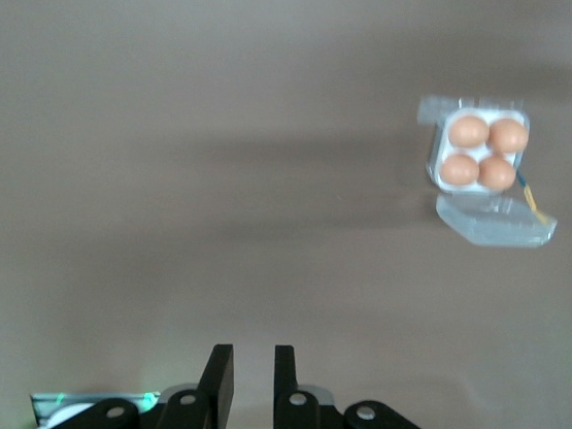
Depth of the spot at pixel x=452, y=170 from the viewer? Answer: roughly 477 millimetres
Which is closer to where the photo was taken from, the spot at pixel x=155, y=44 or the spot at pixel x=190, y=316? Answer: the spot at pixel x=155, y=44
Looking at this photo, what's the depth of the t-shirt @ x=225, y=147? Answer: no t-shirt in view
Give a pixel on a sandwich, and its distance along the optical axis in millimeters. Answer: can't see any sandwich
quick check: the spot at pixel x=309, y=420 or the box @ x=481, y=157 closer to cam? Answer: the spot at pixel x=309, y=420
